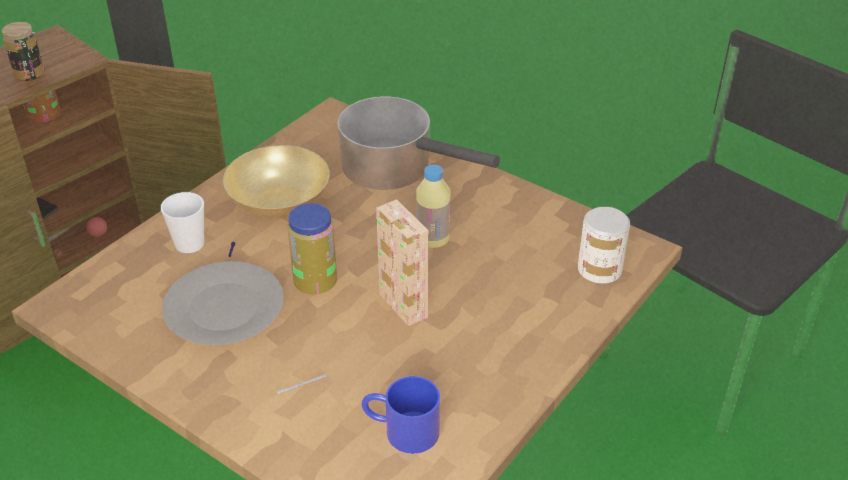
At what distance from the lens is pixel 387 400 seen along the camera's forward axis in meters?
1.413

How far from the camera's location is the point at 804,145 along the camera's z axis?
99.19 inches

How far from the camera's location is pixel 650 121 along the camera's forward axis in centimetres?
372.8

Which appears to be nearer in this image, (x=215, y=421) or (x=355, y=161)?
(x=215, y=421)

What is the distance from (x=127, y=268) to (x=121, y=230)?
52.93 inches

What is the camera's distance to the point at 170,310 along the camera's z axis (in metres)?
1.637

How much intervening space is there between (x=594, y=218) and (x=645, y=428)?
1.164 meters

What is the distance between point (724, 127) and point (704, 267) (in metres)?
1.403

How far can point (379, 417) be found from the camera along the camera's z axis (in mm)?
1460

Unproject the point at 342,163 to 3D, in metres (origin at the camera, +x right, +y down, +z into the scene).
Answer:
(-0.152, -0.143, 1.926)

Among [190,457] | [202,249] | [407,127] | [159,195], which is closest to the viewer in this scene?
[202,249]

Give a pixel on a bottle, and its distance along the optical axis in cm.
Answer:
(434,206), 171.4 cm

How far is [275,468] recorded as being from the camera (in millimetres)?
1421

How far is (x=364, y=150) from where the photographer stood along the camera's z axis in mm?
1844

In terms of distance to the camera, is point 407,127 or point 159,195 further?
point 159,195

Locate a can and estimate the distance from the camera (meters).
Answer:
[603,244], 1.645 meters

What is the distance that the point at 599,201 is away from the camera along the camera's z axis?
337.4cm

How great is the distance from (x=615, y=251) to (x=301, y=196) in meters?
0.582

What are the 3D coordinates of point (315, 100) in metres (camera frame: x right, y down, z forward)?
(-0.403, -0.519, 3.831)
